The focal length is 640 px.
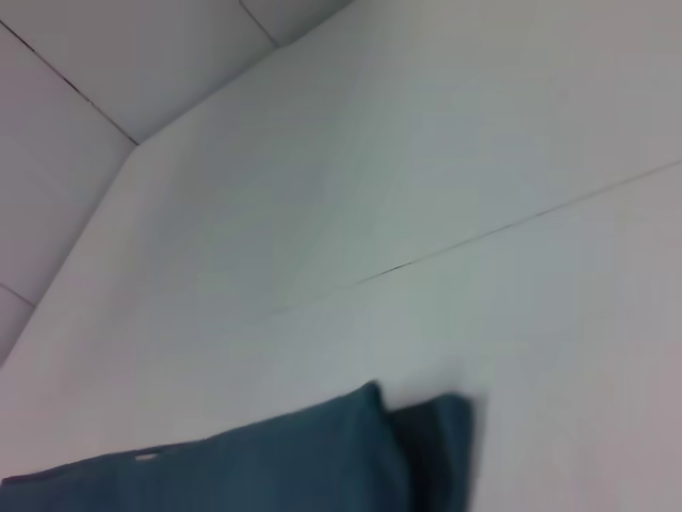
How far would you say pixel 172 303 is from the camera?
2.234 ft

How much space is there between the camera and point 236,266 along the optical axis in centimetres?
64.0

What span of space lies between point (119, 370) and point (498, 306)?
0.435m

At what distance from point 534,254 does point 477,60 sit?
0.869 feet

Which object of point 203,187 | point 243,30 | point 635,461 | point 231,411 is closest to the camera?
point 635,461

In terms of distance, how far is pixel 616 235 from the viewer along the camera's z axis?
356 millimetres

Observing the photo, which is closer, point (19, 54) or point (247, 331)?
point (247, 331)

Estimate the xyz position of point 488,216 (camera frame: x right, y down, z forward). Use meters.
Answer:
(0.095, -0.029, 0.435)

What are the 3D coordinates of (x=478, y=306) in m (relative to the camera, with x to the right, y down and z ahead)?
(0.079, 0.029, 0.388)

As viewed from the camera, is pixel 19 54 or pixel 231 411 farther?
pixel 19 54

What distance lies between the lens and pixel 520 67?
1.735 feet

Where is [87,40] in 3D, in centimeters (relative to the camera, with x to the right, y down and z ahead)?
(-42.3, -35.8, 106.7)

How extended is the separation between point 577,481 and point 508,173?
9.01 inches

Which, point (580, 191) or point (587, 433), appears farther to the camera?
point (580, 191)

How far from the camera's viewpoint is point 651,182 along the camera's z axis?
1.199ft

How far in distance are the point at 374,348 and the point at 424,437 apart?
8.9 cm

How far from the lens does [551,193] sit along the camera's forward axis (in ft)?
1.345

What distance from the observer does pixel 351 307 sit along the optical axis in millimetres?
471

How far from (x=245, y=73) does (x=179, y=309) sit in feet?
1.765

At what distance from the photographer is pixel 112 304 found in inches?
31.40

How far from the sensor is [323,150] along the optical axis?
0.677 meters

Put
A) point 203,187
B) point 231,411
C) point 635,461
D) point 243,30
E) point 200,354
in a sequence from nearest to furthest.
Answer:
point 635,461, point 231,411, point 200,354, point 203,187, point 243,30

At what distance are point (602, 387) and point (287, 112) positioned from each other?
60.6 cm
